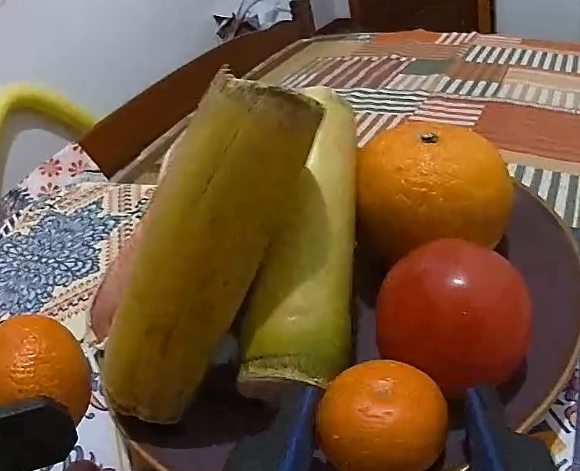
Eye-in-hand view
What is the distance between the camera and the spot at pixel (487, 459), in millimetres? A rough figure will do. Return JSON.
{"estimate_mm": 80}
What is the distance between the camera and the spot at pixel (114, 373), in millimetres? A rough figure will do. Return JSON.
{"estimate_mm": 134}
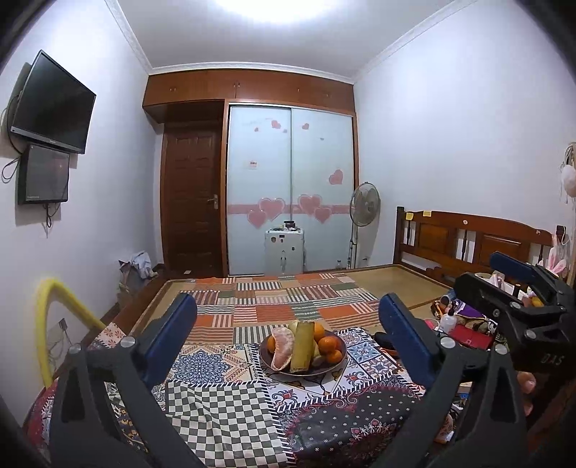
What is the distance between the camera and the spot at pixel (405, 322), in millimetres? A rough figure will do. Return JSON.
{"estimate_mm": 87}
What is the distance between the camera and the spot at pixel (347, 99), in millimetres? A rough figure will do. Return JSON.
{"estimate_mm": 2351}
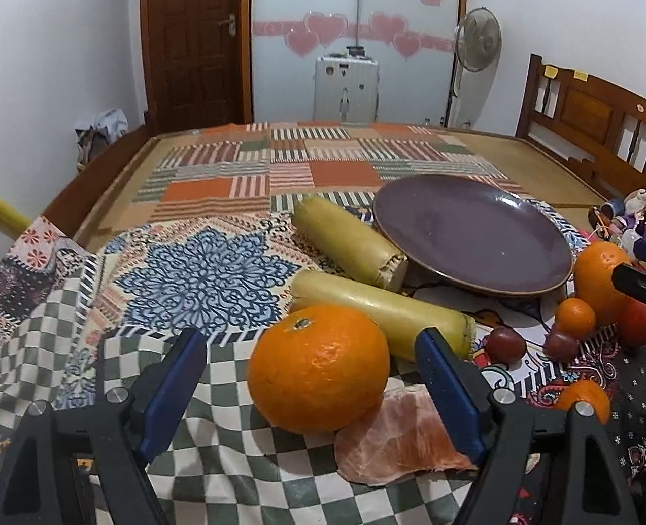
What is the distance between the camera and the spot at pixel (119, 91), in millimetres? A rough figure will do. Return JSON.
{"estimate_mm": 1723}
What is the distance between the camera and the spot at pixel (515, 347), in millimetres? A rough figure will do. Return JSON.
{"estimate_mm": 160}
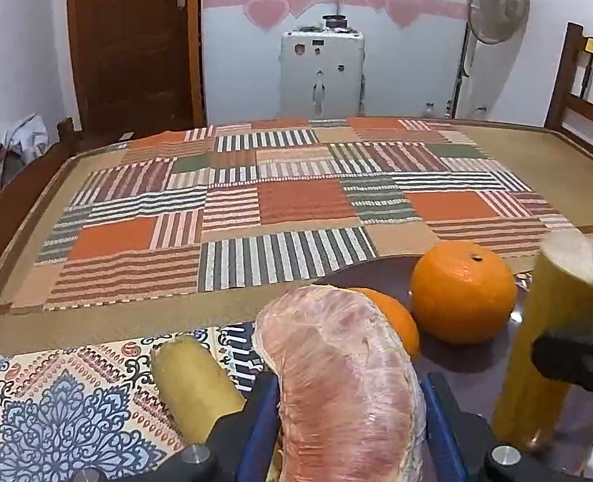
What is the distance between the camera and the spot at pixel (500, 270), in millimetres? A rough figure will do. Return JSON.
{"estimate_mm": 201}
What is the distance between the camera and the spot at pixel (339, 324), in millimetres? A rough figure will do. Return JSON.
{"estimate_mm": 118}
